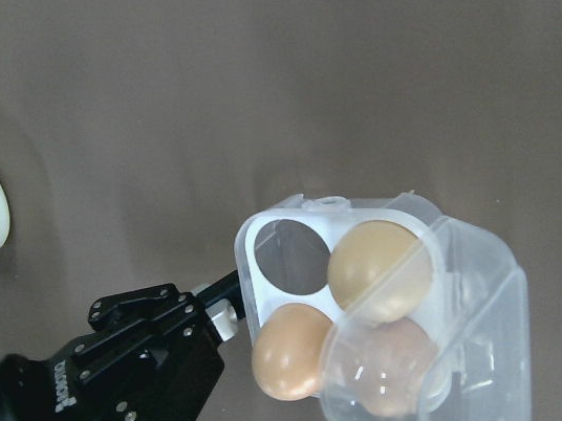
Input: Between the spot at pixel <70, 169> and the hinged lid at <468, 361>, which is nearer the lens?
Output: the hinged lid at <468, 361>
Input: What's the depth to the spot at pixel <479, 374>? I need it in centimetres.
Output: about 22.0cm
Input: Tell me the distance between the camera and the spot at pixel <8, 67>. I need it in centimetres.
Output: about 35.6cm
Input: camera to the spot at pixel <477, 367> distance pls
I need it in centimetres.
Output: about 21.9cm
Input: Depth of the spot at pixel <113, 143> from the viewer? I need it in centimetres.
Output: about 32.7cm
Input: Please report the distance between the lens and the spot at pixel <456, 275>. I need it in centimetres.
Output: about 20.7cm
